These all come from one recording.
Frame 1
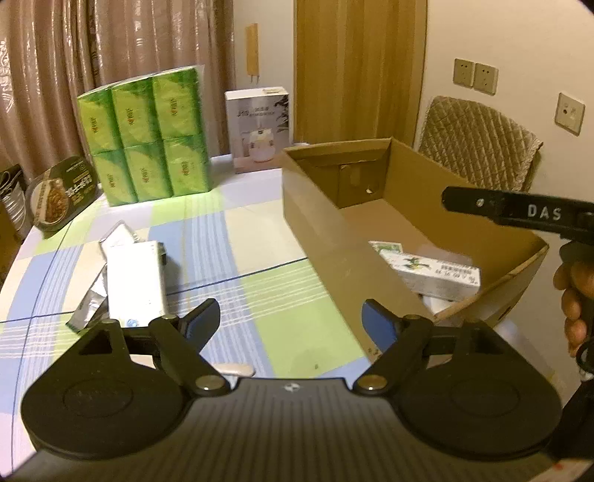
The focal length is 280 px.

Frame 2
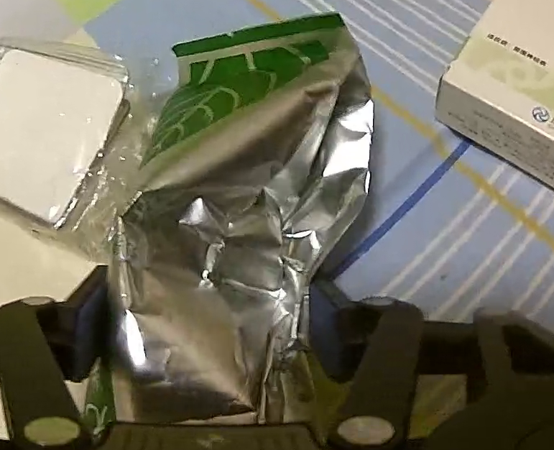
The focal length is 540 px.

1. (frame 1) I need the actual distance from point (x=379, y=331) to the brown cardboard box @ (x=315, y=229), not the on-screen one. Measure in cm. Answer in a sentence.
The vector from point (x=379, y=331) to the brown cardboard box @ (x=315, y=229) has a length of 22.8 cm.
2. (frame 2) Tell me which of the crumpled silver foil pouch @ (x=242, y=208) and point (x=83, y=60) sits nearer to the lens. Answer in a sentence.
Measured from the camera, the closer of the crumpled silver foil pouch @ (x=242, y=208) and point (x=83, y=60) is the crumpled silver foil pouch @ (x=242, y=208).
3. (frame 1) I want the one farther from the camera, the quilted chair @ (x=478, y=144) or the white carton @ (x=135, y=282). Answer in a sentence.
When the quilted chair @ (x=478, y=144) and the white carton @ (x=135, y=282) are compared by camera distance, the farther is the quilted chair.
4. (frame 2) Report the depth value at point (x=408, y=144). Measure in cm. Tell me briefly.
Point (x=408, y=144) lies at roughly 18.8 cm from the camera.
